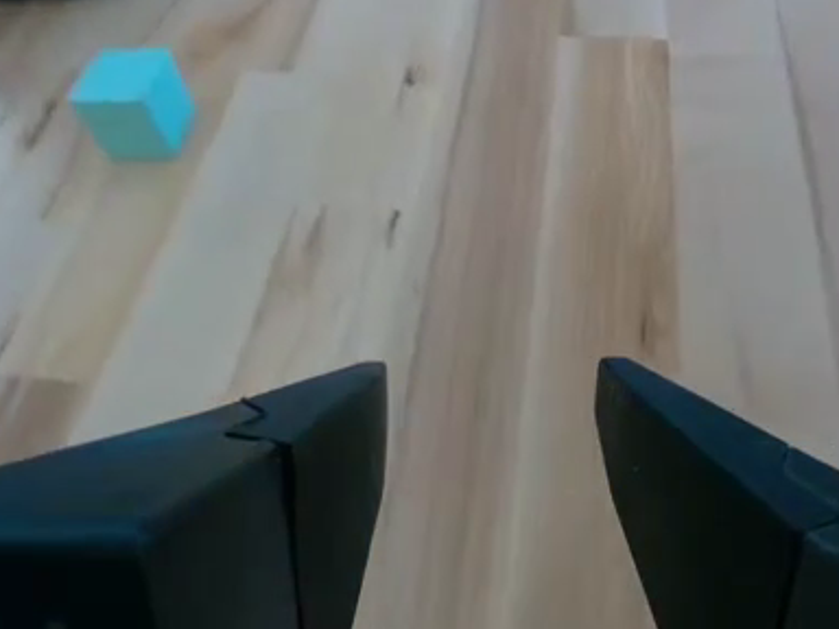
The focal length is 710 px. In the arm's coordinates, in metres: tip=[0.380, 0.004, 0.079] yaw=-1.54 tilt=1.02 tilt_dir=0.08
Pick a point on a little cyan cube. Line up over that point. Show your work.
Little cyan cube: at (134, 101)
Going straight down, the gripper lands at: (495, 562)
Error right in the image ≈ -0.119 m
Error up in the image ≈ 0.152 m
Image right, in the arm's axes = (cos(yaw), sin(yaw)) = (cos(-1.54), sin(-1.54)) = (0.031, -1.000)
Image up, in the arm's axes = (-sin(yaw), cos(yaw)) = (1.000, 0.031)
Move = error right · image right + error up · image up = -0.119 · (0.031, -1.000) + 0.152 · (1.000, 0.031) = (0.148, 0.124) m
Target = tip + move = (0.380, 0.004) + (0.148, 0.124) = (0.528, 0.128) m
Distance to move = √(0.148² + 0.124²) = 0.193 m
Lined up to begin with (within 0.02 m)? 0.193 ≥ 0.02, so no
